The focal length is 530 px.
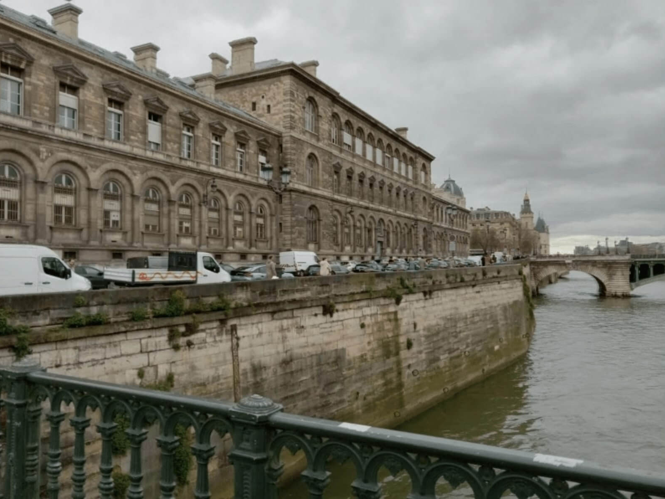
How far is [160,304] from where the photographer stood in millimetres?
10231

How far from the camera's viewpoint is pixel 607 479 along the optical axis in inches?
81.4

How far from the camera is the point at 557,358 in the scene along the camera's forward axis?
87.6 feet

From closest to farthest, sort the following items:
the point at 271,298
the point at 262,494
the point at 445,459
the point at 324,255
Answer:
1. the point at 445,459
2. the point at 262,494
3. the point at 271,298
4. the point at 324,255

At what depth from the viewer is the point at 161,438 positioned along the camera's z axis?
3238 millimetres

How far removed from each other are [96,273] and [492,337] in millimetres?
18234

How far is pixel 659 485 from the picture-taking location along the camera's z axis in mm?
1946

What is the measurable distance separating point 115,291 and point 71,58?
18427 millimetres

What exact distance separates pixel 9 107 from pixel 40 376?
21.7 metres

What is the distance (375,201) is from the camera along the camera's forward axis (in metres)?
50.1

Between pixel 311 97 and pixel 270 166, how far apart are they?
870 inches

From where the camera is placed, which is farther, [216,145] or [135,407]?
[216,145]

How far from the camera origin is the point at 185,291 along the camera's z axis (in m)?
10.7

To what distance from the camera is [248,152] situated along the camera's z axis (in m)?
33.8

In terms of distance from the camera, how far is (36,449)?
4.05 metres

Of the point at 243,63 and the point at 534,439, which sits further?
the point at 243,63

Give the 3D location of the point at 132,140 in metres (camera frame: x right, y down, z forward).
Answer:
(-9.87, -5.39, 26.17)

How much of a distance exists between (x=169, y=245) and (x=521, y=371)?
18991 millimetres

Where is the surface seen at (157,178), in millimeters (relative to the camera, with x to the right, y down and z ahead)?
(-9132, -3715, 27683)

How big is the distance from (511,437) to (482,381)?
7.45m

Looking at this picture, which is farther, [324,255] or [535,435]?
[324,255]

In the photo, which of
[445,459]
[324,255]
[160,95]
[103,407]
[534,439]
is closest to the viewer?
[445,459]

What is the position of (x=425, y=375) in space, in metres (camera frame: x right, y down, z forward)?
(3.41, 4.59, 19.31)
